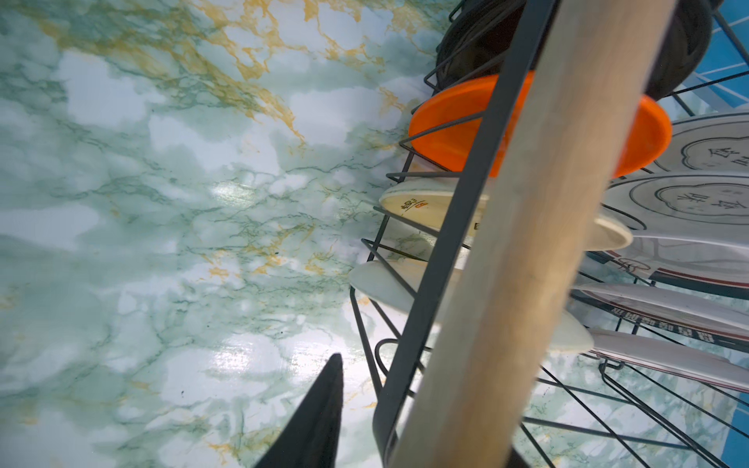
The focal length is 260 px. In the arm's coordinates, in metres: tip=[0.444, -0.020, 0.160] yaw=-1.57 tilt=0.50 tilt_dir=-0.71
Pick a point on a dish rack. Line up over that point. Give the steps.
Dish rack: at (391, 392)
Where the gripper would land: (332, 263)
Gap right in the image ~ -0.002 m
Gap up in the image ~ -0.002 m
Image right, in the arm's axes = (cos(yaw), sin(yaw)) = (cos(-1.57), sin(-1.57)) = (0.001, -1.000)
Image up, in the arm's axes = (-sin(yaw), cos(yaw)) = (1.000, 0.001)
Move = gap right * image right + gap up * image up = -0.002 * (0.001, -1.000) + (-0.002) * (1.000, 0.001) = (-0.002, 0.002) m
Target = tip + move = (0.444, -0.020) + (-0.002, 0.002) = (0.442, -0.018) m
Distance to move = sqrt((-0.002)**2 + 0.002**2) = 0.003 m
Lined up already (within 0.02 m)? 0.003 < 0.02, so yes
